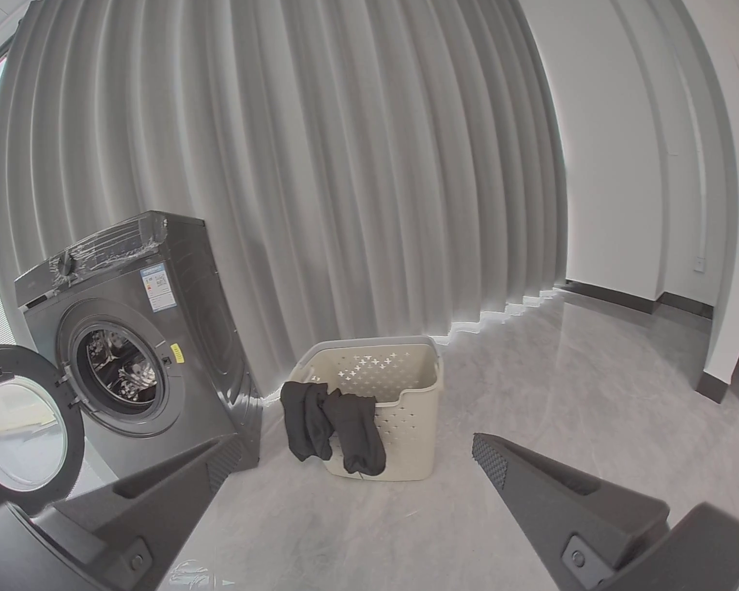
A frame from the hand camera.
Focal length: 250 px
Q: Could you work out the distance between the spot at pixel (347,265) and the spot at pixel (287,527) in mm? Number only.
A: 985
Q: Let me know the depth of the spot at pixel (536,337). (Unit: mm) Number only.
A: 1205
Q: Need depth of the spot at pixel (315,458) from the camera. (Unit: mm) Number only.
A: 724
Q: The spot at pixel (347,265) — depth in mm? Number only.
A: 1114
